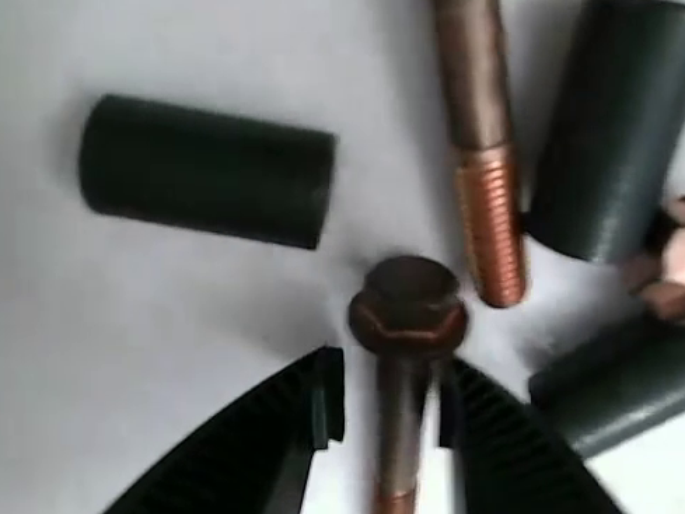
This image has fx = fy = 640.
> What is the Euclidean distance between the copper bolt seen at (402, 364) and point (224, 108)? Answer in cm. Digits only.
5.9
> how far is it point (471, 88) to point (482, 387)
Answer in cm. Digits only.
5.4
> Depth to the copper bolt seen at (402, 364), please. Answer in cm. Digits only.
12.3
> is point (224, 108) further away than 9 cm from cam
Reply YES or NO.
YES
> Work out how far point (482, 387) is from the camera's viewpoint. Answer in cm. Digits only.
11.7
